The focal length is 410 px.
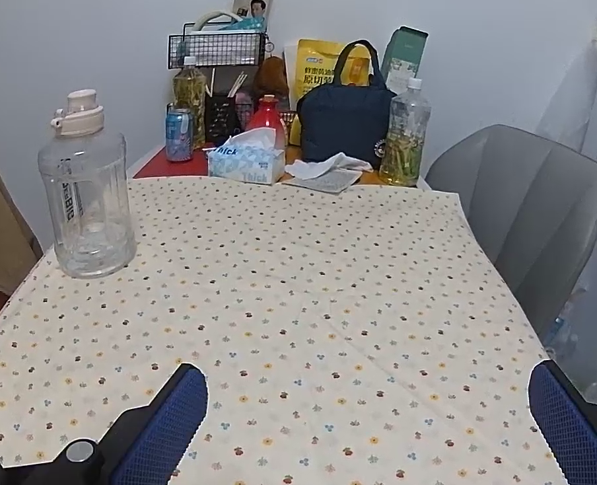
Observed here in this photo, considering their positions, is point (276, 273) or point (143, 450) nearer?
point (143, 450)

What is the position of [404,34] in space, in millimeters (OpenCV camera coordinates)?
(279, -595, 1016)

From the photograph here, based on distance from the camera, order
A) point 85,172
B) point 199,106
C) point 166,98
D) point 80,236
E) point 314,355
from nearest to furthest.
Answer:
point 314,355 < point 85,172 < point 80,236 < point 199,106 < point 166,98

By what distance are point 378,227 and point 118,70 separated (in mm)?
997

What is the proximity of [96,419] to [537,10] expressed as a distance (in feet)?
4.90

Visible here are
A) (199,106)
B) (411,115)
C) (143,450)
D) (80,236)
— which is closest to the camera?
(143,450)

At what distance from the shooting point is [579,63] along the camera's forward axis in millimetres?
1057

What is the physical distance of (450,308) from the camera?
48.0cm

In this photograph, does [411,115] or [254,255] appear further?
[411,115]

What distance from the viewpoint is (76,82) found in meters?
1.13

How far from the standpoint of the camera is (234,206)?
699 mm

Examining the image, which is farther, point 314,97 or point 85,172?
point 314,97

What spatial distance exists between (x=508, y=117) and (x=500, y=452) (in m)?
1.21

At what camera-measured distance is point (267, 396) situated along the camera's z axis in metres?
0.35

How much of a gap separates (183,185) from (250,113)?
1.348 feet

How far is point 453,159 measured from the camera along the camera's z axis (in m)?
0.96

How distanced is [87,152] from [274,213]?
33.9 cm

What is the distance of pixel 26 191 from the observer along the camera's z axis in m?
1.30

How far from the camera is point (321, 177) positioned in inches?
33.59

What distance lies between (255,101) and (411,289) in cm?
81.1

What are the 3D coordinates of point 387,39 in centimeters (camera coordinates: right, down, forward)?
(24.6, -61.0, 109.1)

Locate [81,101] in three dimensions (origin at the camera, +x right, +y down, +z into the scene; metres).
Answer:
(-0.274, -0.171, 0.429)

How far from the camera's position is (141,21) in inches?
41.51
